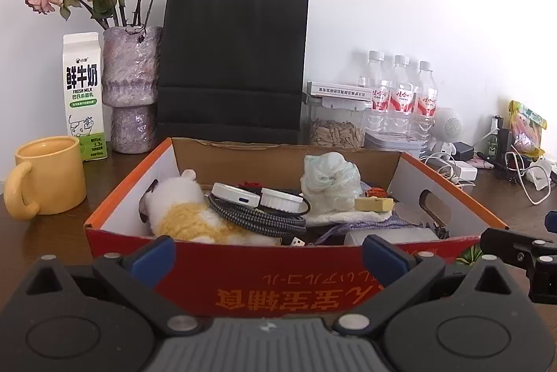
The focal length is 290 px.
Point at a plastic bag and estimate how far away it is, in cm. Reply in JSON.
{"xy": [330, 180], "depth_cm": 28.0}
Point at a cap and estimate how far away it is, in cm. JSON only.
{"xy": [374, 56], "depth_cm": 55.3}
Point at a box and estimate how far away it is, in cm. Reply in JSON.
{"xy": [210, 279], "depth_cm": 17.3}
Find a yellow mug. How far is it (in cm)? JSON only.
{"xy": [47, 180], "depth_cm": 27.2}
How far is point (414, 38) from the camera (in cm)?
56.9
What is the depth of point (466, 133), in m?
0.646
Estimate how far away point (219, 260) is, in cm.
16.7
